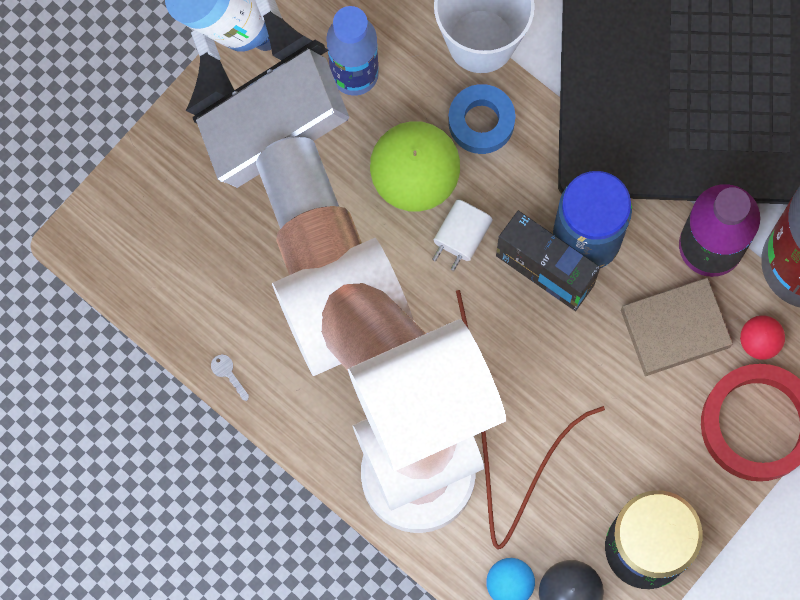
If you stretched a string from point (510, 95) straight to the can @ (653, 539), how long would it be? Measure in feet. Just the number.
1.5
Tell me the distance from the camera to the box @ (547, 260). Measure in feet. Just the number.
6.5
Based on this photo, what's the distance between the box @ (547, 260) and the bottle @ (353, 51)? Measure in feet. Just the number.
0.8
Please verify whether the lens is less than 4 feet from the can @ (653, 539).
no
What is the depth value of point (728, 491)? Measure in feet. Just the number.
6.6
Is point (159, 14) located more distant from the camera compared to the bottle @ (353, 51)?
yes
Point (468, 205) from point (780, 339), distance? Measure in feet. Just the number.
1.0
